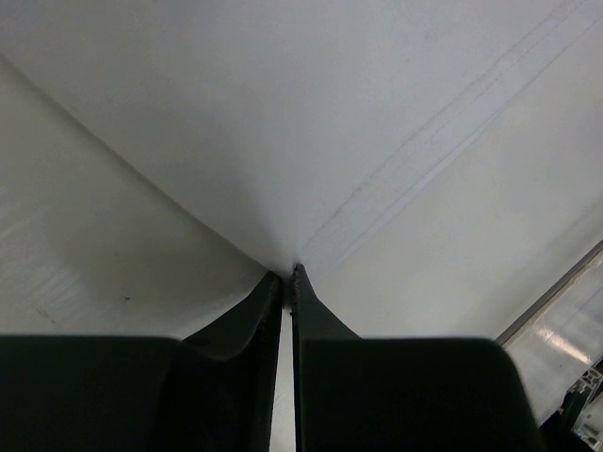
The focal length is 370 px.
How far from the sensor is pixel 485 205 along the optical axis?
20.9cm

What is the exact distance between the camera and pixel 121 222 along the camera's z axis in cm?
10.5

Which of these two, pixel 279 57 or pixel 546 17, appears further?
pixel 546 17

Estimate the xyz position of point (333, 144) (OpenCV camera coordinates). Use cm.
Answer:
(1.1, -3.0, 13.2)

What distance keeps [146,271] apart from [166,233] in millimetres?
14

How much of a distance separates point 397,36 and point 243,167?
0.069 m

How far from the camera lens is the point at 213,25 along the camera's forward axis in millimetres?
92

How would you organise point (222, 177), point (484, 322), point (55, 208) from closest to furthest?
point (55, 208) → point (222, 177) → point (484, 322)

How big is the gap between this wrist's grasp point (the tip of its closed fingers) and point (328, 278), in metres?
0.026

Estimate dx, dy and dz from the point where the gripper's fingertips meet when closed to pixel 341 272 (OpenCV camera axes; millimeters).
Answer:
(24, 3, 21)

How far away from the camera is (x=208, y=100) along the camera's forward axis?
0.100m

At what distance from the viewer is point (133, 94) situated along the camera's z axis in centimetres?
9.0

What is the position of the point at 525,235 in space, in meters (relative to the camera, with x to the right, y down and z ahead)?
(0.158, 0.005, 0.259)

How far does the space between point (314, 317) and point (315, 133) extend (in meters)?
0.064

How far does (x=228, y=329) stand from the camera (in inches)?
3.29

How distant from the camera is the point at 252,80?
104 mm

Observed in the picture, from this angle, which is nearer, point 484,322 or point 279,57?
point 279,57

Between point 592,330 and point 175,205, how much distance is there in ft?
1.892

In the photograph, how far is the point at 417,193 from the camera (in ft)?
0.560

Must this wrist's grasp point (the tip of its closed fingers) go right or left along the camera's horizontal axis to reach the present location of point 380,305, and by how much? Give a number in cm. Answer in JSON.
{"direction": "right", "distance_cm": 4.9}

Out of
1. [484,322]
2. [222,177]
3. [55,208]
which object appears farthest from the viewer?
[484,322]

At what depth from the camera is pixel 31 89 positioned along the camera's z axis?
0.080m

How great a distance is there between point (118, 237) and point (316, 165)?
69mm

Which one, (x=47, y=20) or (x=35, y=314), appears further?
(x=35, y=314)

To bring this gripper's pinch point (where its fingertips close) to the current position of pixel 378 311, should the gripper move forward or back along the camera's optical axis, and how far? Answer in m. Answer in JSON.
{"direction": "forward", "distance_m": 0.055}

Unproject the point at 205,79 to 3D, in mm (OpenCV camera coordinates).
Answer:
(-25, -40, 97)

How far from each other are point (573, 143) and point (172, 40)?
24.4 cm
